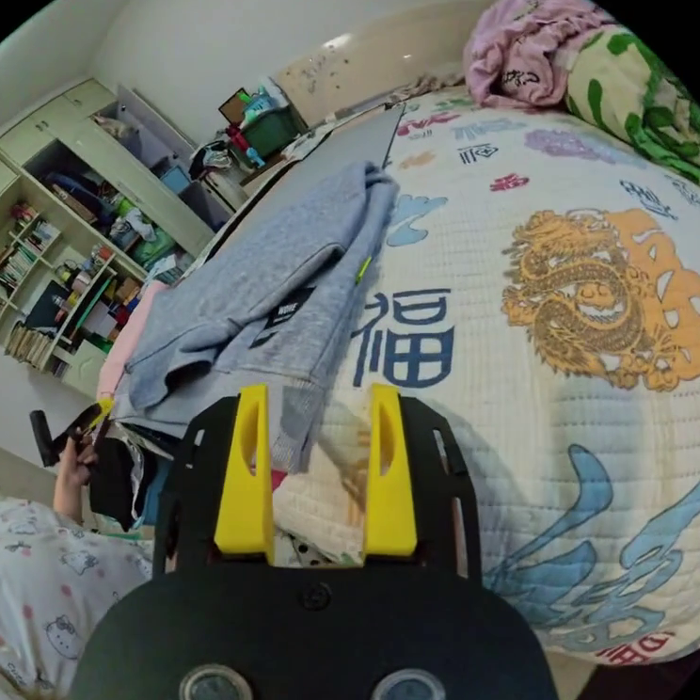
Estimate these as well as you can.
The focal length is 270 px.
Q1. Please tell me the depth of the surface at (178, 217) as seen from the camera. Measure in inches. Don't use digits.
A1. eighty-seven inches

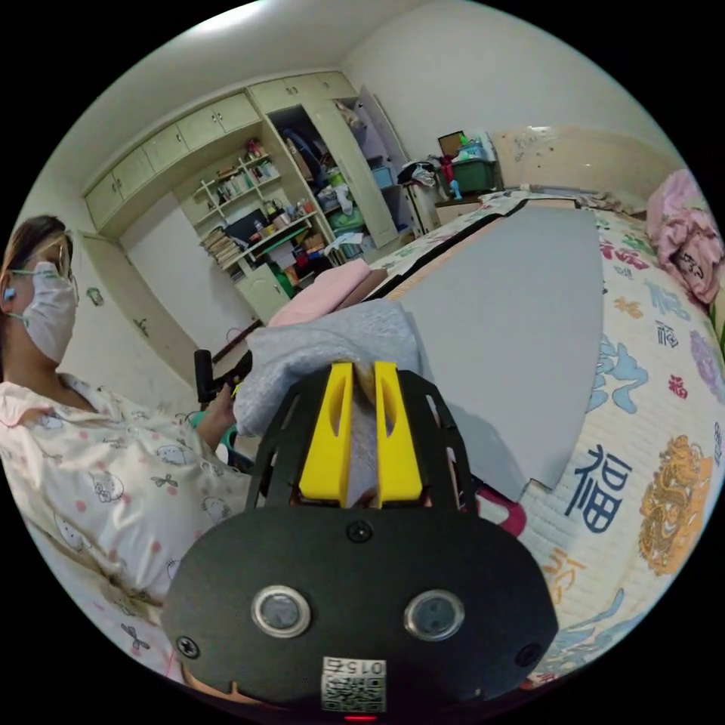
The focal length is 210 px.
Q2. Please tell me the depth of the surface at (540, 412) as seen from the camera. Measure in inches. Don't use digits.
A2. eight inches

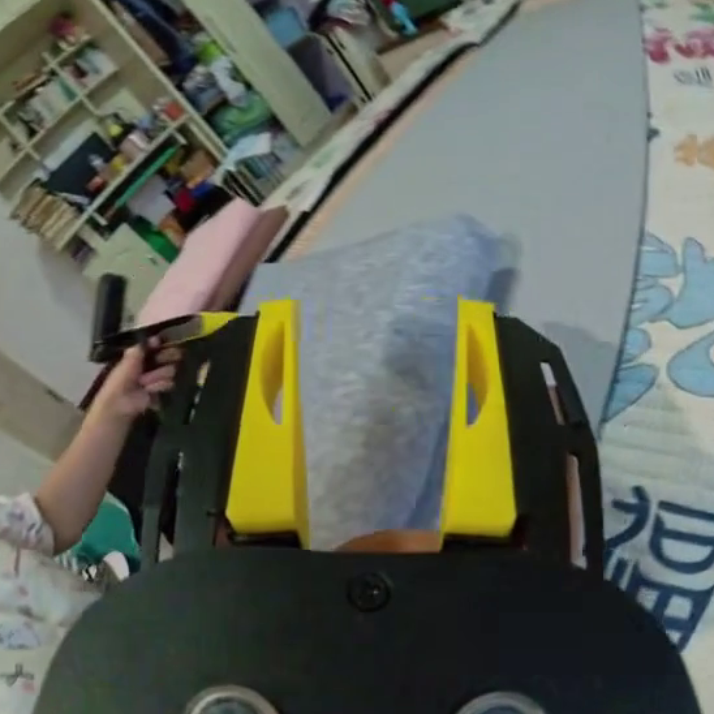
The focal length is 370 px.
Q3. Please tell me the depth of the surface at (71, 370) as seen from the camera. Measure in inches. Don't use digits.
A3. one hundred one inches

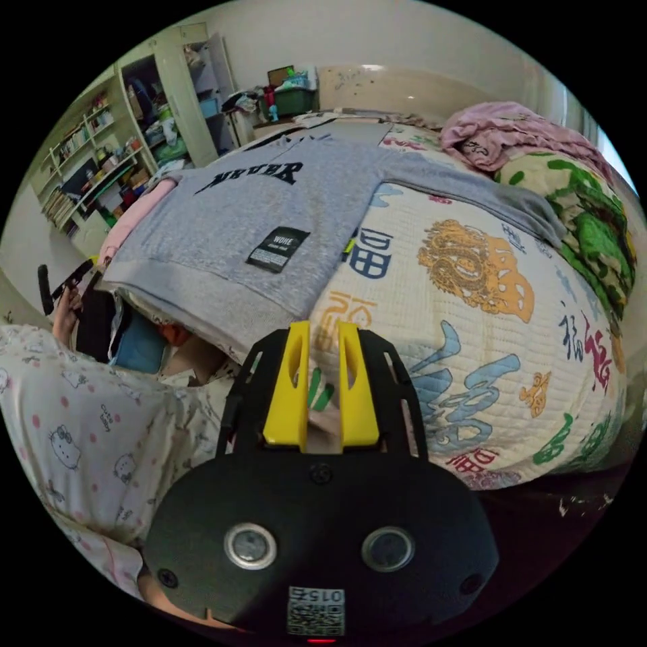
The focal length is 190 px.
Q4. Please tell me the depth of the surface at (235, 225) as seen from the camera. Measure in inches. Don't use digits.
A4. eleven inches

